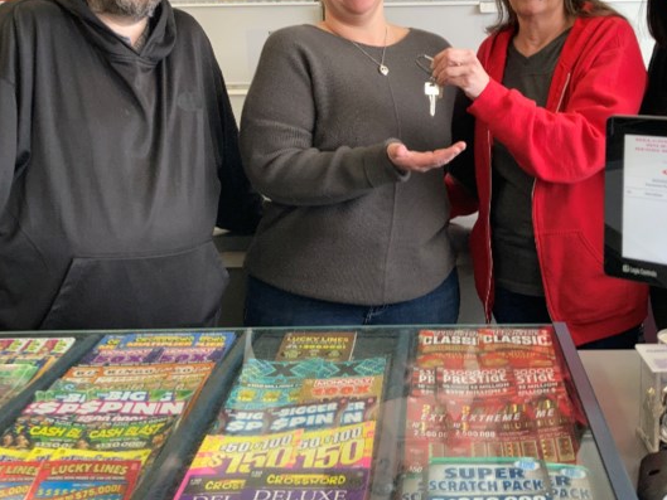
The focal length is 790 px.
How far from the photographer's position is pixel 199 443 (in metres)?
1.15

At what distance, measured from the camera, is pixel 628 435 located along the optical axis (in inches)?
49.8

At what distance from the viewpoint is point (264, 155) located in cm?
178

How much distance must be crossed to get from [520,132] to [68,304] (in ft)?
3.50

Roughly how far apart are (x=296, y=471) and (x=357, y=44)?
1108 millimetres

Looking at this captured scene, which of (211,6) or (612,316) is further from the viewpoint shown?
(211,6)

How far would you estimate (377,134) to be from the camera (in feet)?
5.95

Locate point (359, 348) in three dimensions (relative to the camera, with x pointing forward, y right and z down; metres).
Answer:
(1.41, 0.05, 0.17)

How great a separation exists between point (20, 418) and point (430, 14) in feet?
10.1

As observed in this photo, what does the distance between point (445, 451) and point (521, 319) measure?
94 centimetres

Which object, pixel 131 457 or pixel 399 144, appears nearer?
pixel 131 457

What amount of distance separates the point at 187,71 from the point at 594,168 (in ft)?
3.32

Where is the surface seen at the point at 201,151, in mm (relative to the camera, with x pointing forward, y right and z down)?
(1957, -315, -239)

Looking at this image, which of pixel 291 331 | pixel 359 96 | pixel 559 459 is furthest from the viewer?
pixel 359 96

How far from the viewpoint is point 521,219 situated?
1.89 m

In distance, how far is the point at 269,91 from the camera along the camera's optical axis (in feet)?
5.94

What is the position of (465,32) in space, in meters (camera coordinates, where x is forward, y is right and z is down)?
(3.86, 0.66, -1.09)

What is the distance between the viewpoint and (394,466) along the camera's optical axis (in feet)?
3.48

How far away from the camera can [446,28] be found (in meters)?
3.85

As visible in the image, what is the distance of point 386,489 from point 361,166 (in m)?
0.80

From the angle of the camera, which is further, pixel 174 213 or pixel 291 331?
pixel 174 213

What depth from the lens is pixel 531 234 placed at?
1874 mm

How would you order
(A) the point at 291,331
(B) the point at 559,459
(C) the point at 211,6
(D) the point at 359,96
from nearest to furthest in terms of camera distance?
1. (B) the point at 559,459
2. (A) the point at 291,331
3. (D) the point at 359,96
4. (C) the point at 211,6
